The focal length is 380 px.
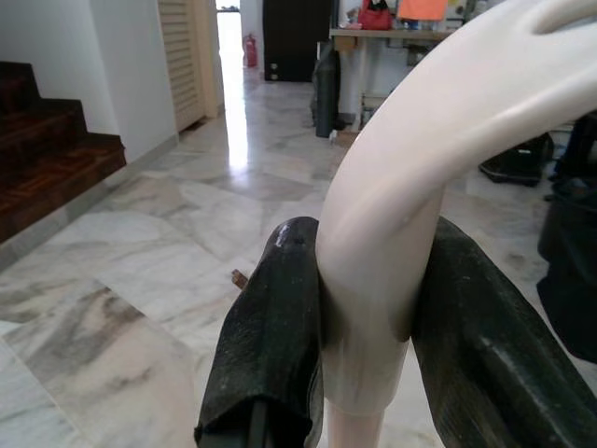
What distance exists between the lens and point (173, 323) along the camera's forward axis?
1.13 meters

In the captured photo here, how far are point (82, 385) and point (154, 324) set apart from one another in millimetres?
234

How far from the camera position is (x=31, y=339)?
3.504ft

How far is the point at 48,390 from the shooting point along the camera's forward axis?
936 millimetres

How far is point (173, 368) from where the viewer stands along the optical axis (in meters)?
0.99

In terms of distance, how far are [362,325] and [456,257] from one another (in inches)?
0.86

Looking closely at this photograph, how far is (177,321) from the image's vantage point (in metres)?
1.14

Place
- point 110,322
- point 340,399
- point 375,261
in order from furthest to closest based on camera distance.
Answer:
point 110,322 > point 340,399 > point 375,261

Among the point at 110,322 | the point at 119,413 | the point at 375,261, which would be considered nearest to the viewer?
the point at 375,261

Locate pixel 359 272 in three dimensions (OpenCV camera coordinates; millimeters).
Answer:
(10, 9, 65)

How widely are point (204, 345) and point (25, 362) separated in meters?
0.47

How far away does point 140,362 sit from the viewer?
1.00 metres

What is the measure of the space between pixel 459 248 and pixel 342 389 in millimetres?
48

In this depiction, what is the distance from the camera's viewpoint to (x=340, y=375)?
0.09 m

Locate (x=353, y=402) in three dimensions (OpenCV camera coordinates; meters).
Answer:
(0.014, 0.048, 0.097)

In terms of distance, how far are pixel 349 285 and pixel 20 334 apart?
4.379 feet

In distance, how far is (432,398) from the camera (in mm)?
66

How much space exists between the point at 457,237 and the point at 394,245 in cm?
2.2

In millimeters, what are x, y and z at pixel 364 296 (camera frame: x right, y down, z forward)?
(12, 14, 68)

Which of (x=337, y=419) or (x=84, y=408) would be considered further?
(x=84, y=408)

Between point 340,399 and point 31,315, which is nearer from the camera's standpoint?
point 340,399

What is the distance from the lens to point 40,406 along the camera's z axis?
2.964ft

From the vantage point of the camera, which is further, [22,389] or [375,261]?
[22,389]
